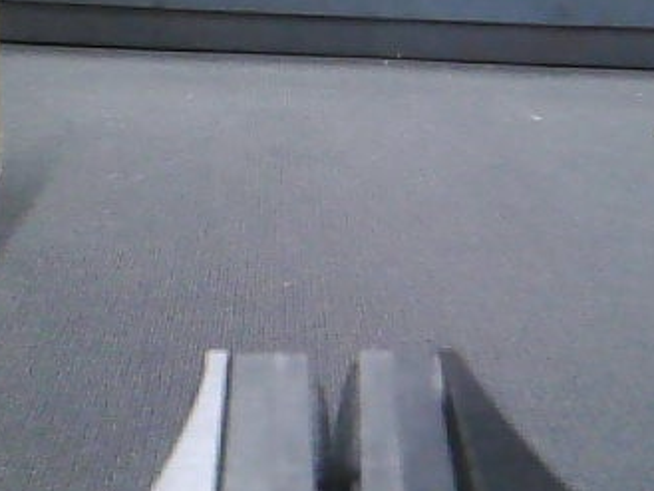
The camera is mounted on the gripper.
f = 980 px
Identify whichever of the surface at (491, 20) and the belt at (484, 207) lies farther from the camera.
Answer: Probably the surface at (491, 20).
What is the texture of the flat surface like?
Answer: It has a fine, woven-looking texture with a few tiny pale specks.
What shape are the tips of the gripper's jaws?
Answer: Blunt and squared-off
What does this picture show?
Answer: A gripper's two jaws point out over an empty-looking, dark grey textured surface with a straight border along its far side.
